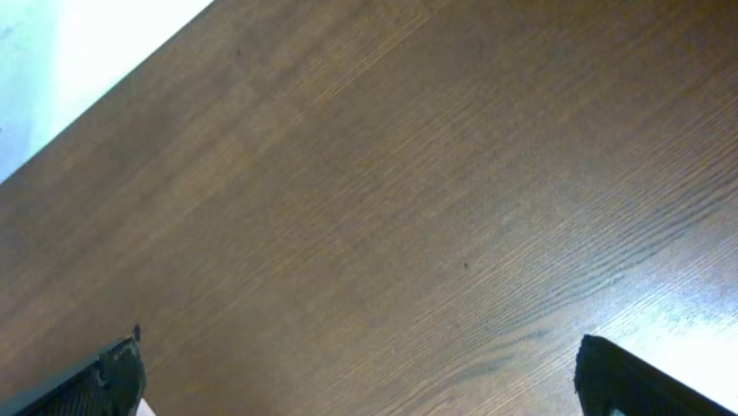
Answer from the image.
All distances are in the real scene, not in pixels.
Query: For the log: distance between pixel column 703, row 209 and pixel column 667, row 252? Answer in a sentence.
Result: The direct distance between pixel column 703, row 209 and pixel column 667, row 252 works out to 4.4 centimetres.
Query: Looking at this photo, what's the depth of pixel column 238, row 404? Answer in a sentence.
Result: Pixel column 238, row 404 is at a depth of 38.2 centimetres.
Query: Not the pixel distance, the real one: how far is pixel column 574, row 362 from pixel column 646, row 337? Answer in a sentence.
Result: A straight line from pixel column 574, row 362 to pixel column 646, row 337 would be 6.0 centimetres long.
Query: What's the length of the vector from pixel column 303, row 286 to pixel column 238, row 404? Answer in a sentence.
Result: A string stretched from pixel column 303, row 286 to pixel column 238, row 404 would measure 12.4 centimetres.
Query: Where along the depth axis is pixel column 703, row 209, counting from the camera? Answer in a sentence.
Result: Pixel column 703, row 209 is at a depth of 35.4 centimetres.
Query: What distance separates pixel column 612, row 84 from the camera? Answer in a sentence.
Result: The range from the camera to pixel column 612, row 84 is 36.3 centimetres.
